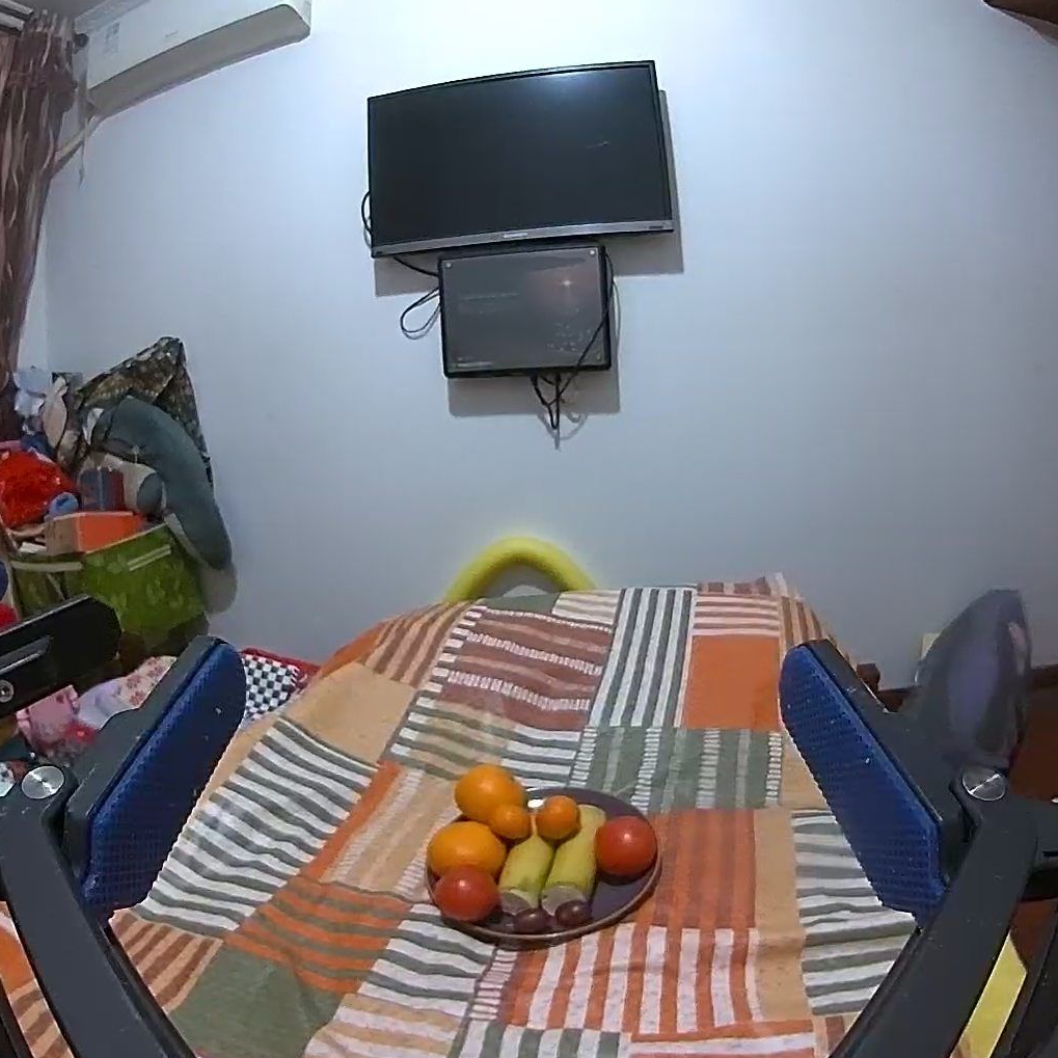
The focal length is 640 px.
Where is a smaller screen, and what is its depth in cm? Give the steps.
Pixel: (527, 313)
Opposite edges: (440, 317), (613, 308)
Span in the image = sqrt((613 - 440)**2 + (317 - 308)**2) = 173 px
Actual span ~ 39.5 cm
Distance = focal length * actual span / span in the image = 640 * 39.5 / 173 = 146.1 cm
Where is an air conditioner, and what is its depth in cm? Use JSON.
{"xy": [196, 24], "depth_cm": 139.8}
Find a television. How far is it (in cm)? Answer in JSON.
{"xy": [520, 156], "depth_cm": 136.2}
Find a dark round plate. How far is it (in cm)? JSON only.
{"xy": [623, 903], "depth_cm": 39.3}
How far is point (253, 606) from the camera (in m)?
1.784
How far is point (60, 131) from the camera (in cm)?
167.9
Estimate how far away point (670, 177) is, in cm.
131.8
